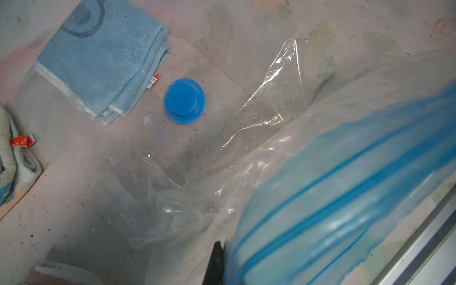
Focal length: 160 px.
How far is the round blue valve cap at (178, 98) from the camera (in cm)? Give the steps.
True span ~ 4.8 cm
Edge pixels: (164, 94), (203, 107)
Span in pixels = sqrt((203 - 164)**2 + (107 - 94)**2) = 41 px
Depth = focal length * true span / span in pixels = 160 * 4.8 / 41 = 18.7 cm
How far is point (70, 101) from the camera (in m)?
0.216
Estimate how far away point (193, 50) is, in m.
0.213
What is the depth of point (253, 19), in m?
0.212
